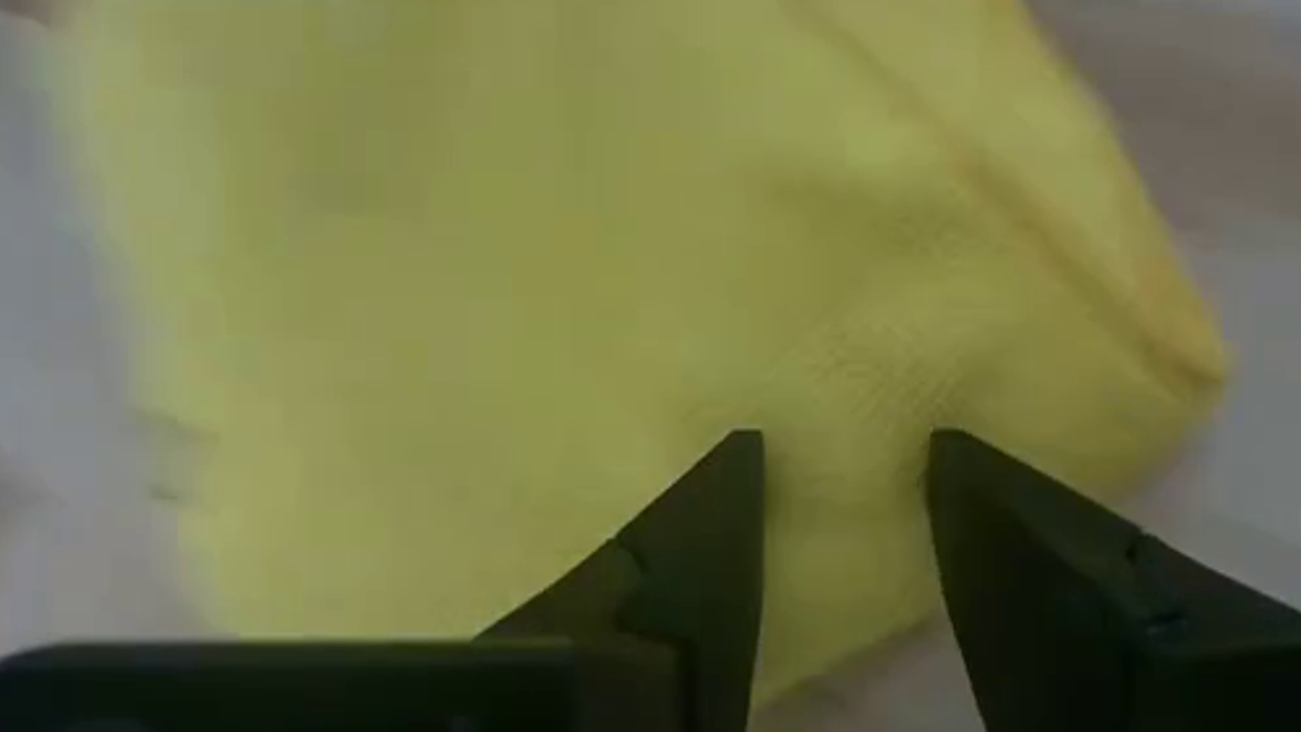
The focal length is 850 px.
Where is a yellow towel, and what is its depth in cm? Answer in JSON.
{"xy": [591, 168], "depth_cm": 14.5}
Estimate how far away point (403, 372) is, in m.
0.144
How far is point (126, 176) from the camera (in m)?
0.175
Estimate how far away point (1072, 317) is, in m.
0.117
